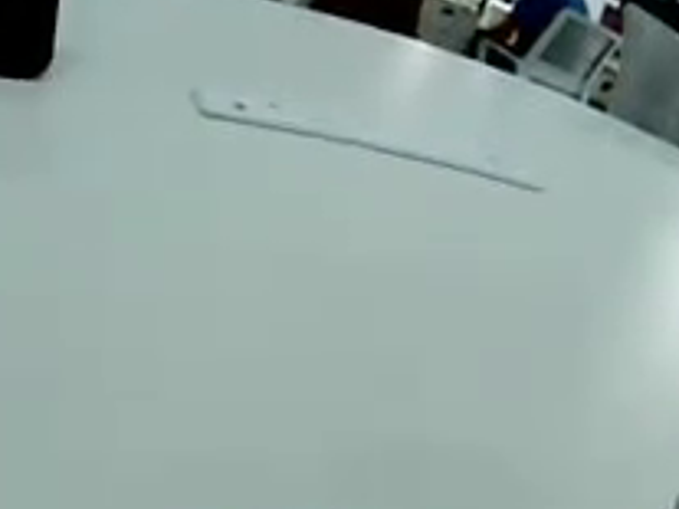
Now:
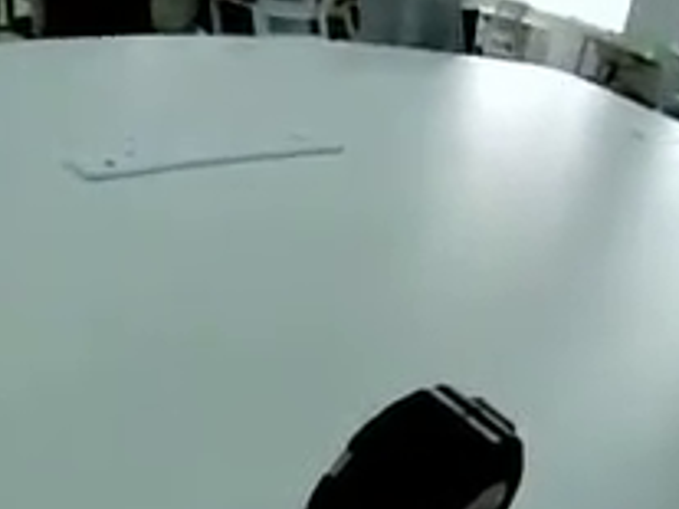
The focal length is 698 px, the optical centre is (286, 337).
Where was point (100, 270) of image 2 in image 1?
[129, 202]
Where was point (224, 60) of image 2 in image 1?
[432, 66]
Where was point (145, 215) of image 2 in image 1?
[239, 168]
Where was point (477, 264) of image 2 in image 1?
[642, 370]
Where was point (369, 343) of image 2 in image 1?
[433, 416]
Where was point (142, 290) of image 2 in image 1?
[162, 240]
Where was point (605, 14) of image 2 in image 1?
out of view
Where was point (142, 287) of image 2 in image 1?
[167, 237]
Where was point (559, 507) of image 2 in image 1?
out of view
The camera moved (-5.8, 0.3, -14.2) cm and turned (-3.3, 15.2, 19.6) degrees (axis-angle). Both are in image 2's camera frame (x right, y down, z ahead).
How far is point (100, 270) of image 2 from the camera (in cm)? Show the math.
In image 1: (129, 202)
Lens distortion: small
Without the rotation = (129, 202) rotated by (3.3, -15.2, -19.6) degrees = (-133, 245)
Disparity in x = -133 - 100 = -233 px
Pixels from centre = -133 - 286 = -419 px
Depth = (focal length * move right - pixels from centre * move ahead) / disparity = (698 * (-5.8) - (-419) * (-14.2)) / (-233) = (-4048.4 - 5949.8) / (-233) = -9998.2 / (-233) = 42.9 cm
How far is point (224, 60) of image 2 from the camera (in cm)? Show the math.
In image 1: (432, 66)
Lens distortion: too large to triangulate
Depth ~ 99.0 cm
